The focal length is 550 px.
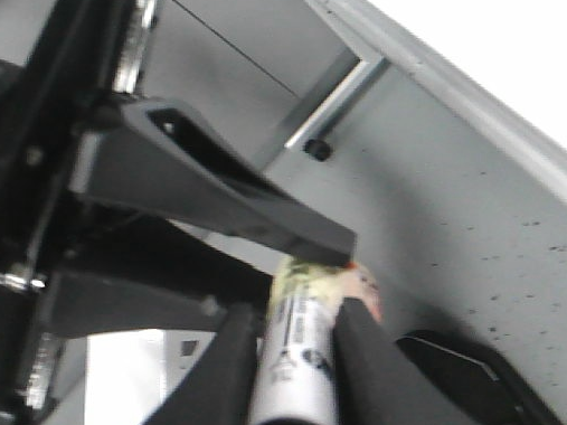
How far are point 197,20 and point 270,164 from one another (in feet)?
1.709

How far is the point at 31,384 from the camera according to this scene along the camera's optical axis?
0.196 metres

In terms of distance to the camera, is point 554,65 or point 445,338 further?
point 445,338

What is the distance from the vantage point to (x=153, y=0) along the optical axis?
0.520ft

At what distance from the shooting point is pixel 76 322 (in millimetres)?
167

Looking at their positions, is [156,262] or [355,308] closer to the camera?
[355,308]

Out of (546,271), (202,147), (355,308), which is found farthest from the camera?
(546,271)

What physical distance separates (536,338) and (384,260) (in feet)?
1.206

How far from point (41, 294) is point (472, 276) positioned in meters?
1.100

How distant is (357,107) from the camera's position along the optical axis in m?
1.457

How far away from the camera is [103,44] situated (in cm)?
15.3

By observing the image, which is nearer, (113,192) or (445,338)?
(113,192)

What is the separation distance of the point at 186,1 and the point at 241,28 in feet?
0.464

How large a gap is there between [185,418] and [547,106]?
0.192 m

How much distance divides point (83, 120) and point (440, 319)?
3.669 feet

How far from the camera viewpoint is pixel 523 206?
1.133 meters

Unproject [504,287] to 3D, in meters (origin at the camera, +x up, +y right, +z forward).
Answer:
(-0.152, 0.448, 1.108)

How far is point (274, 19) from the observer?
1160 millimetres

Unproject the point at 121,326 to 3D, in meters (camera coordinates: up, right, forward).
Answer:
(-0.033, -0.048, 0.165)

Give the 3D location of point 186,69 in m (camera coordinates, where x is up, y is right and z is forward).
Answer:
(0.302, -0.206, 1.157)

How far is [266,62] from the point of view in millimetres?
1237

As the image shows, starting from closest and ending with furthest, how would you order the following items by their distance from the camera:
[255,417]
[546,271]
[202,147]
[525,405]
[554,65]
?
[255,417], [202,147], [554,65], [525,405], [546,271]

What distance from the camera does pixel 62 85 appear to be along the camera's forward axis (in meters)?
0.145
